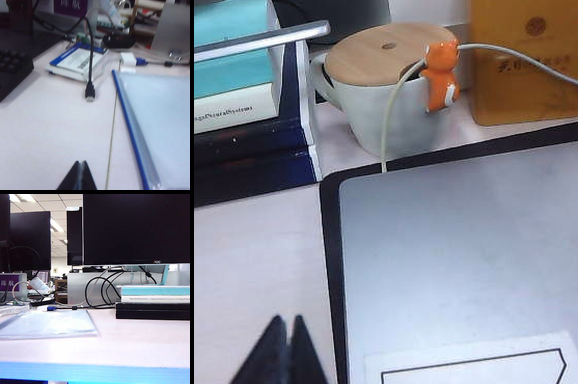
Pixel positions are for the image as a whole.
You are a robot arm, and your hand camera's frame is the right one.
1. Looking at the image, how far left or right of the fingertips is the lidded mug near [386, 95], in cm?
right 4.0cm
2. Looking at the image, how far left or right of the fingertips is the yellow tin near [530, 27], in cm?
right 14.6cm
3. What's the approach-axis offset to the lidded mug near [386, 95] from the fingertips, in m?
about 0.241m
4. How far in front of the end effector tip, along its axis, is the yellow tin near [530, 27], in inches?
about 11.1in
